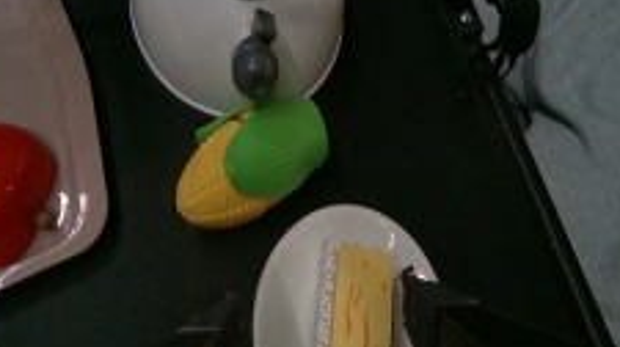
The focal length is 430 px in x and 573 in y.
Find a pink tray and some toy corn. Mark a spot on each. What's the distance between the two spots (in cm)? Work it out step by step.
Pink tray: pixel (20, 56), depth ≈ 21.7 cm
Toy corn: pixel (246, 161), depth ≈ 18.1 cm
Difference across the image ≈ 12.9 cm
Depth difference = 21.7 - 18.1 = 3.6 cm
Distance = √(difference across the image² + depth difference²) = √(12.9² + 3.6²) = 13.4 cm
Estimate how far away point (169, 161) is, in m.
0.217
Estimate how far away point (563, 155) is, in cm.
33.2
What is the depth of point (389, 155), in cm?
23.9
